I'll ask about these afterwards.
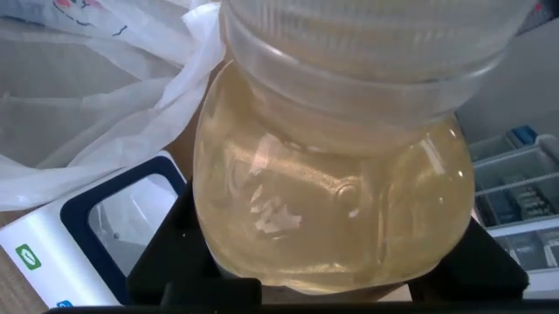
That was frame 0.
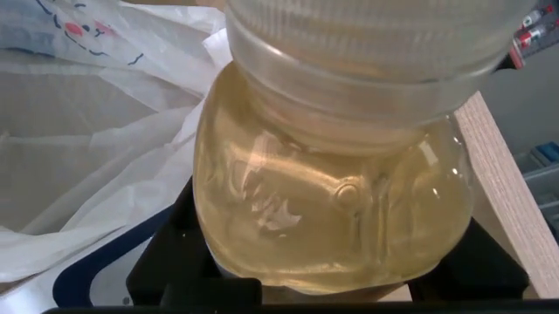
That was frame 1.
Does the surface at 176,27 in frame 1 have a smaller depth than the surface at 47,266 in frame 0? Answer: no
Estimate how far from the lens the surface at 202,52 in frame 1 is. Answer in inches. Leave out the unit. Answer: 11.5
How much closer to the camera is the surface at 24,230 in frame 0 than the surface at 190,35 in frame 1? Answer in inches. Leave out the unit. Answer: 3.2
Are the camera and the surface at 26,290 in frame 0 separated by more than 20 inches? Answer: no
